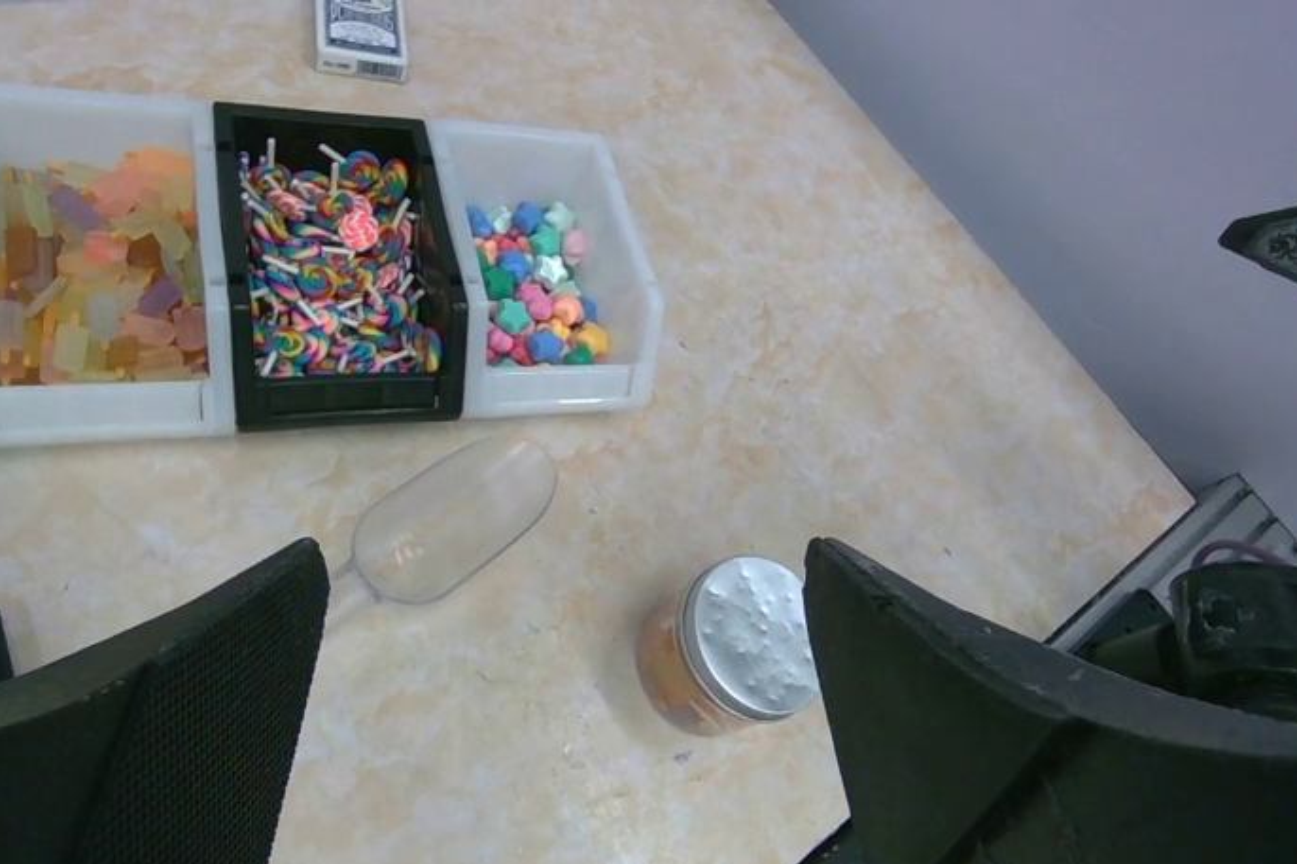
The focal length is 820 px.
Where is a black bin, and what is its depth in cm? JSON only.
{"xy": [299, 401], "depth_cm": 43.0}
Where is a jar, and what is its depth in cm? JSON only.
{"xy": [721, 651], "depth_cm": 40.2}
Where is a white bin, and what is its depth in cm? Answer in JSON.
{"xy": [14, 127], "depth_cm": 42.1}
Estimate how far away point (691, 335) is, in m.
0.593
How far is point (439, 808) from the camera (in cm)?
39.4
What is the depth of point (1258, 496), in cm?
71.4
